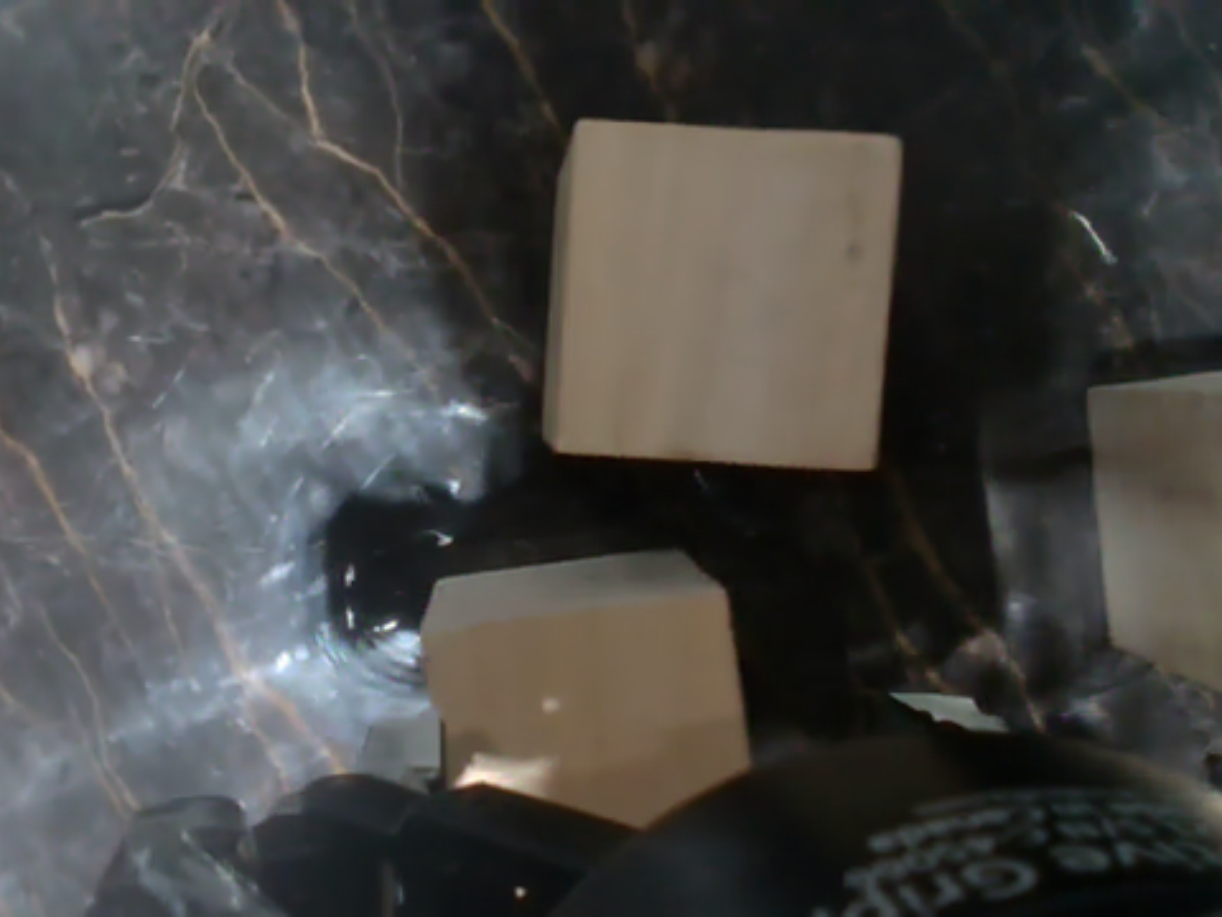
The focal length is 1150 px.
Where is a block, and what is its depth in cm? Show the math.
Location: (726, 227)
Endpoints: (553, 284), (886, 304)
Size in the image = sqrt((886 - 553)**2 + (304 - 284)**2) = 334 px
Real size ~ 6.0 cm
Distance from the camera = focal length * real size / size in the image = 1150 * 6.0 / 334 = 20.7 cm
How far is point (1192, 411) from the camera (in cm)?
22.5
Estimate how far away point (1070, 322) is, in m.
0.27
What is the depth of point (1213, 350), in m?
0.27
